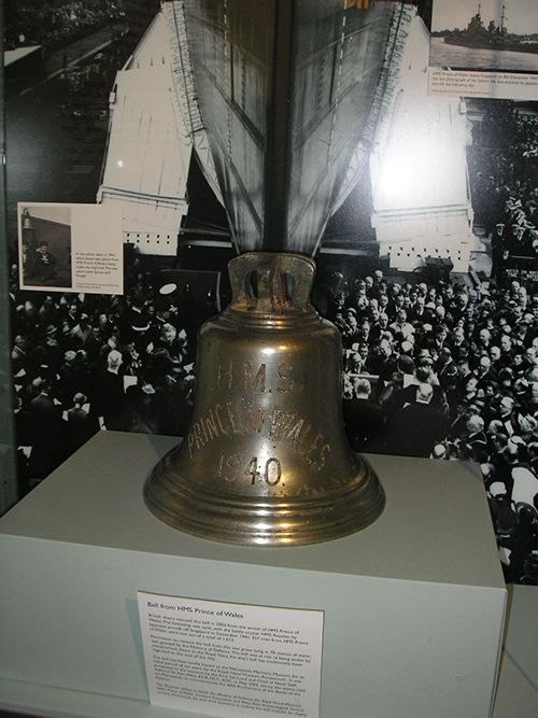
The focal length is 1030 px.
Judging by eye, the bronze bell is 5.8 ft from the camera.
